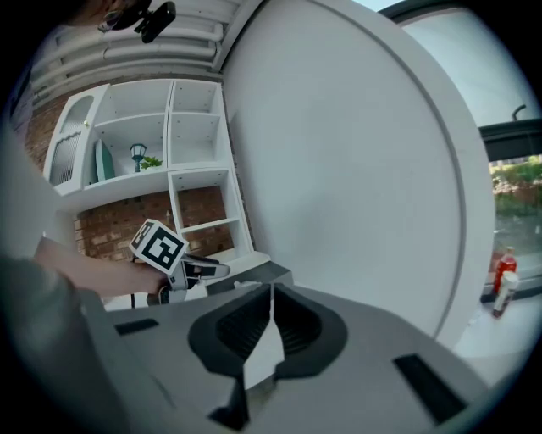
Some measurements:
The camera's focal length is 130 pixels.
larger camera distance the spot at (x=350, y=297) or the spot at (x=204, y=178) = The spot at (x=204, y=178).
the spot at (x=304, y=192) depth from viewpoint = 0.495m.
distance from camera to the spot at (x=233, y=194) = 0.581m.
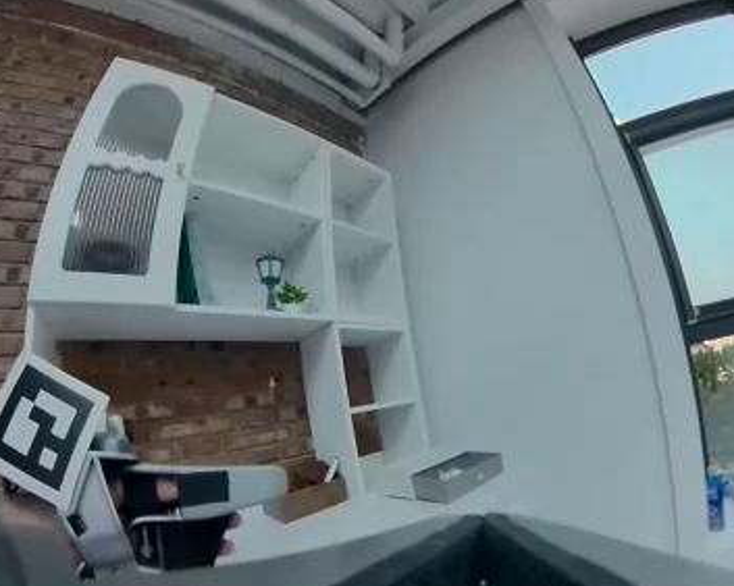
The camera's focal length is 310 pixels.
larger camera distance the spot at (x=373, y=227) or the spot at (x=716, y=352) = The spot at (x=373, y=227).
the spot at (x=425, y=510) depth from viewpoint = 0.592m.
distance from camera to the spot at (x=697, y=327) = 0.654m.
